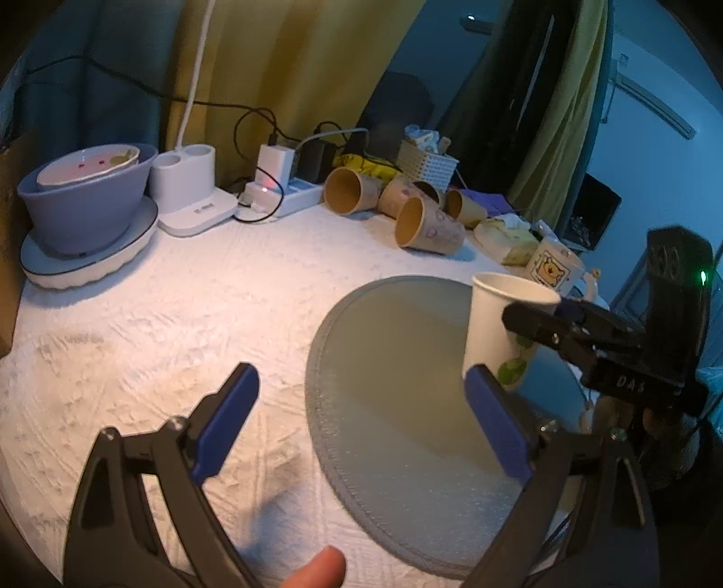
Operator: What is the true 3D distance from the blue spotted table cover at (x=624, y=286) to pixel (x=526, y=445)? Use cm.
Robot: I can't tell, because I don't see any blue spotted table cover.
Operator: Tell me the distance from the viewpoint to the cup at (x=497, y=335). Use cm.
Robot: The camera is 17.5 cm from the cup at (x=497, y=335).
